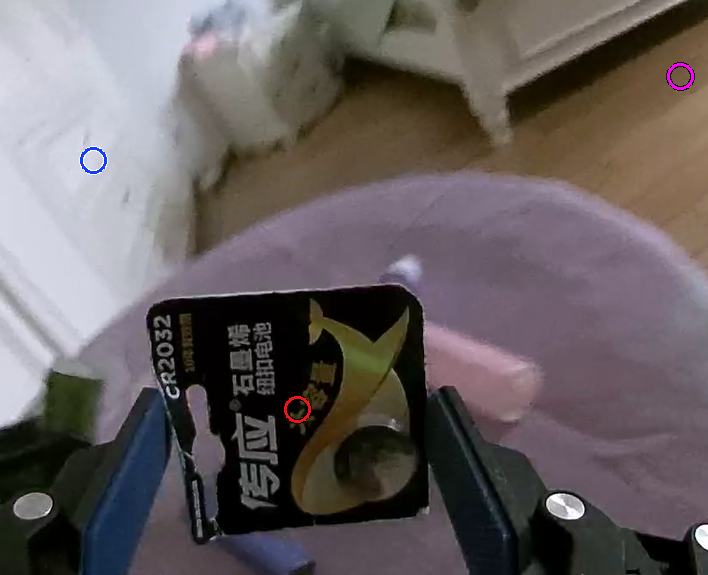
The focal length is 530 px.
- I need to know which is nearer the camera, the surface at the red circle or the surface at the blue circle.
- the surface at the red circle
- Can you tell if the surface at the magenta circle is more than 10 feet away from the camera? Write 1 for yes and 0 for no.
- 0
